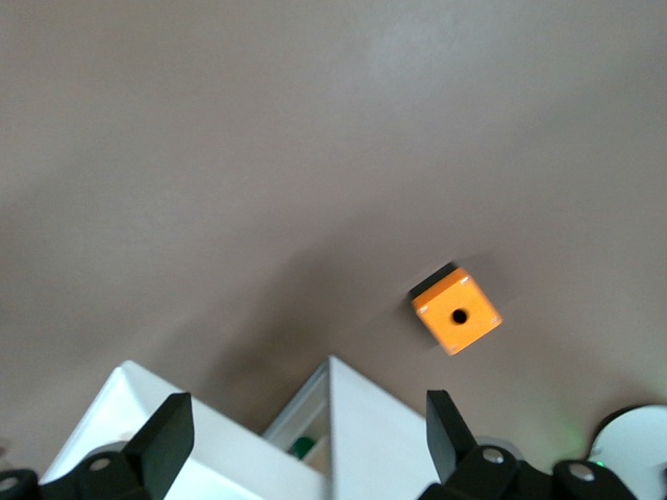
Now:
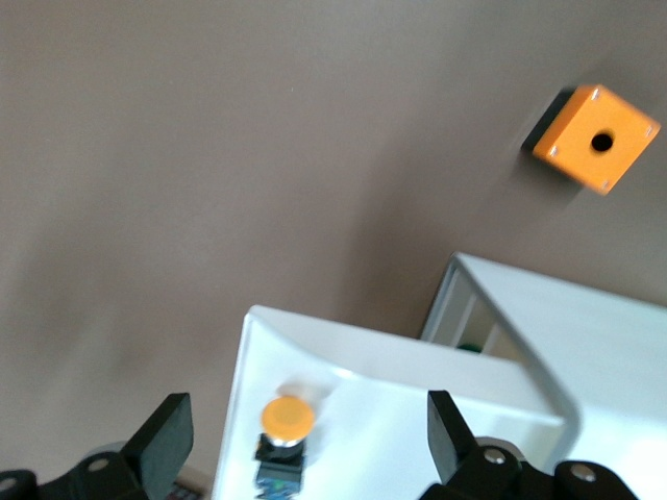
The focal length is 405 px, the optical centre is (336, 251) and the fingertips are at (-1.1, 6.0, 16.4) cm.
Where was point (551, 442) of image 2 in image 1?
out of view
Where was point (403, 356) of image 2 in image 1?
[237, 446]
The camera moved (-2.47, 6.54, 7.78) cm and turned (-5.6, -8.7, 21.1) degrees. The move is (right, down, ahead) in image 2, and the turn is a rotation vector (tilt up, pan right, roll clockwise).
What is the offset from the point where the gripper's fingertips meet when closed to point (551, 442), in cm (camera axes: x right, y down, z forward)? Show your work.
In image 1: out of view, so can't triangulate
Depth ≈ 24.7 cm
Right of the camera ≈ 13.3 cm
Down from the camera ≈ 11.8 cm
From the fingertips = (right, down, depth) − fingertips = (13.3, 11.8, 24.7) − (-1.1, 6.0, 16.4) = (14.4, 5.8, 8.3) cm
Between the fingers? no
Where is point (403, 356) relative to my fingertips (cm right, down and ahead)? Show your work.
In image 1: (237, 446)
Lens distortion: small
Corrected for the turn = (237, 446) rotated by (5.6, 8.7, -21.1) degrees = (367, 408)
Disparity in y = 408 − 356 = 52 px
Pixels from centre = 408 − 251 = 157 px
Depth = (focal length × move down − pixels from centre × move ahead) ÷ disparity = (405 × 6.54 − 157 × 7.78) ÷ 52 = (2648.7 − 1221.46) ÷ 52 = 1427.24 ÷ 52 = 27.4 cm
Right of the camera = (x − centre x) × depth ÷ focal length = (403 − 336) × 27.4 ÷ 405 = 4.5 cm
Down from the camera = (y − centre y) × depth ÷ focal length = (356 − 251) × 27.4 ÷ 405 = 7.1 cm
From the fingertips = (right, down, depth) − fingertips = (4.5, 7.1, 27.4) − (-1.1, 6.0, 16.4) = (5.6, 1.1, 11.0) cm
Between the fingers? no
